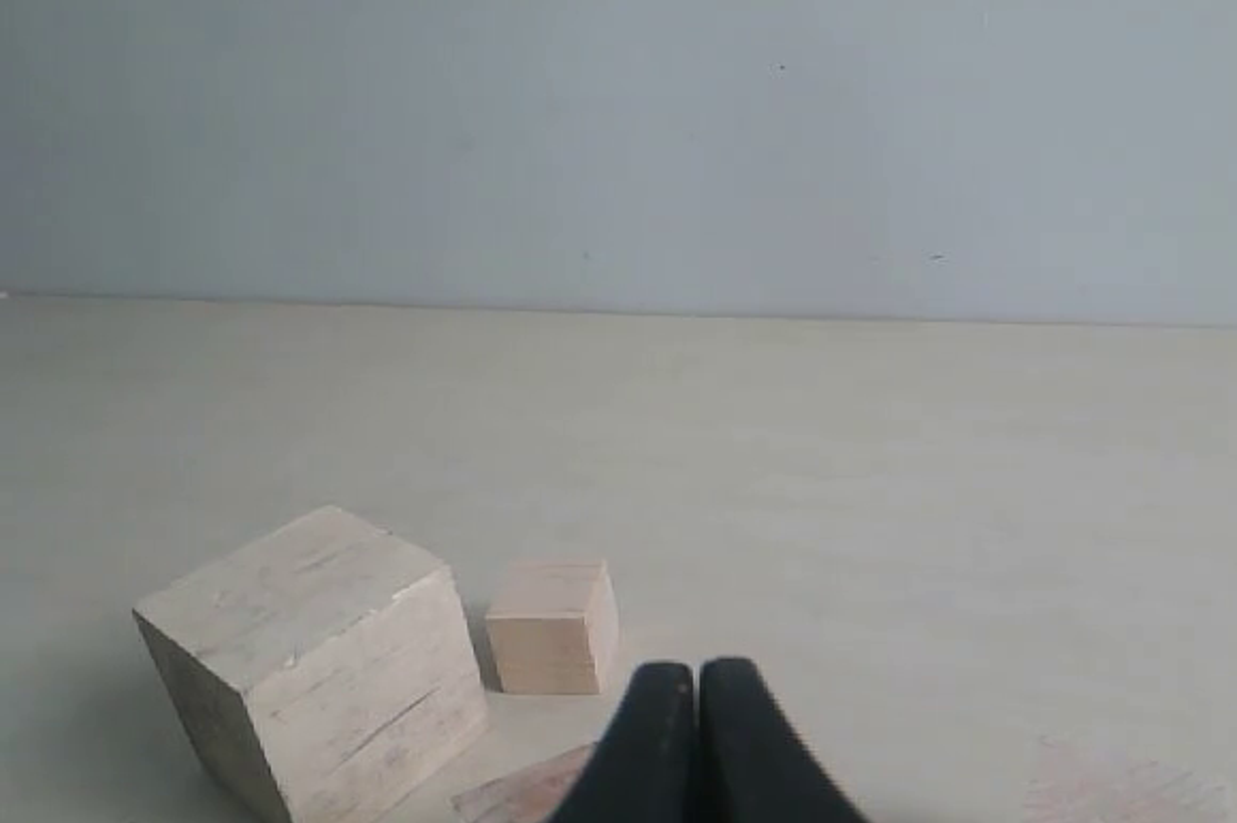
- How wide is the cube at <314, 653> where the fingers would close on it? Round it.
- ~0.11 m
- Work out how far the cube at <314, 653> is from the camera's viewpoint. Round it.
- ~0.34 m
